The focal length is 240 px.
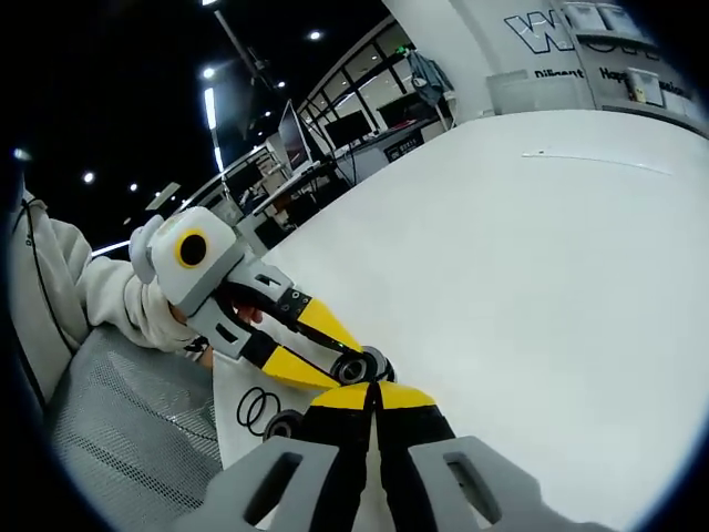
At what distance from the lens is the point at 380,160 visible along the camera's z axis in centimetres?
198.2

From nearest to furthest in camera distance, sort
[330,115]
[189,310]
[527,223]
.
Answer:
[189,310], [527,223], [330,115]

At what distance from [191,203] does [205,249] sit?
598.3cm

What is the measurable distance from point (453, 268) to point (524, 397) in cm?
12.4

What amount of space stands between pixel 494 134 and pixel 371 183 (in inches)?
14.53

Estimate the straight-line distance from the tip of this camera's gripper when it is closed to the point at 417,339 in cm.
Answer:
4.7

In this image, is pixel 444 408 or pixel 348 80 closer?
pixel 444 408

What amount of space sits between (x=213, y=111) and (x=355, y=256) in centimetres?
368.7

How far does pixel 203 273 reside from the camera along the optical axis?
0.143 m

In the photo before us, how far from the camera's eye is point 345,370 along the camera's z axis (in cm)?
13.9

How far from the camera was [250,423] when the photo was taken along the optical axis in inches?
6.19

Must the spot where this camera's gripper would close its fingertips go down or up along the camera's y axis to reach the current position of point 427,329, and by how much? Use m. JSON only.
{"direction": "up", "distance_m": 0.021}

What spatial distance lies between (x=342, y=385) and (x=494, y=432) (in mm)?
92

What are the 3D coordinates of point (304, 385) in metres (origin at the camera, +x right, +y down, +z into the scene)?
(-0.037, 0.069, 0.128)

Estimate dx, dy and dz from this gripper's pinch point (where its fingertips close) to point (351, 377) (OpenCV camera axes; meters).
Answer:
(-0.012, 0.003, 0.009)

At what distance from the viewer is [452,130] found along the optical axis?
2.530 feet

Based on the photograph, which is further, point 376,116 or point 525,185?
point 376,116

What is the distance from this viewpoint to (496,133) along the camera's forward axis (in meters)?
0.478

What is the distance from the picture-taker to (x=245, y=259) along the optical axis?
0.182 meters

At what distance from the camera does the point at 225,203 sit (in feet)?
14.170

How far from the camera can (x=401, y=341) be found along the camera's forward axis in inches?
6.35

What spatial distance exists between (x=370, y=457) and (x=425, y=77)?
2.598m

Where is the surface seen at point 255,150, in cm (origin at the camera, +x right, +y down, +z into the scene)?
(-257.2, -287.4, 456.0)

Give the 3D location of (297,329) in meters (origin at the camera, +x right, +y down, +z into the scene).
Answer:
(-0.049, 0.042, 0.163)

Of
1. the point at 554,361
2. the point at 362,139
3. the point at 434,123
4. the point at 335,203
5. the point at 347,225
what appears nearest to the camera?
the point at 554,361

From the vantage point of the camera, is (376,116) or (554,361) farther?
(376,116)

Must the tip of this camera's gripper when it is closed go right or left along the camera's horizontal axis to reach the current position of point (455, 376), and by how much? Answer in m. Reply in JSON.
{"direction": "right", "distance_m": 0.049}
